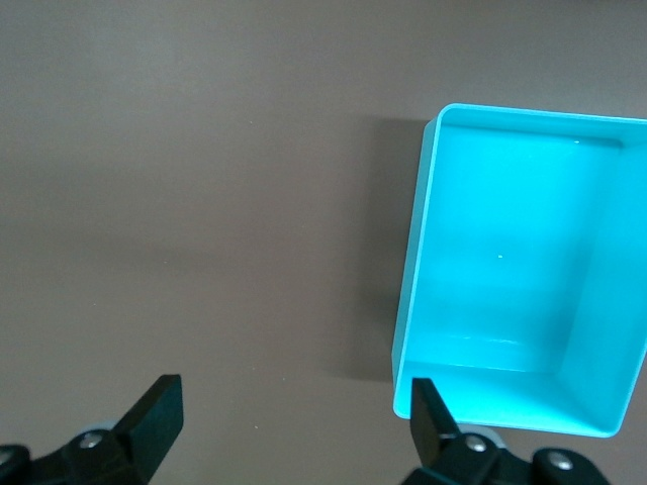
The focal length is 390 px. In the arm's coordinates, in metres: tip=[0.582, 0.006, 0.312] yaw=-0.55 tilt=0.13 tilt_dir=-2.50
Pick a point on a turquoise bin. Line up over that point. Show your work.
Turquoise bin: at (522, 312)
Going straight down, the gripper lands at: (327, 232)
Offset right in the picture ≈ 0.242 m
Offset up in the picture ≈ -0.102 m
Picture right, in the arm's axes = (cos(yaw), sin(yaw)) = (cos(-0.55), sin(-0.55)) = (0.853, -0.523)
Picture up, in the arm's axes = (-sin(yaw), cos(yaw)) = (0.523, 0.853)
Move = offset right × picture right + offset up × picture up = 0.242 × (0.853, -0.523) + (-0.102) × (0.523, 0.853) = (0.153, -0.214) m
New position = tip + move = (0.582, 0.006) + (0.153, -0.214) = (0.735, -0.208) m
Distance to move = √(0.153² + (-0.214)²) = 0.263 m
Lined up already (within 0.02 m)? 0.263 ≥ 0.02, so no
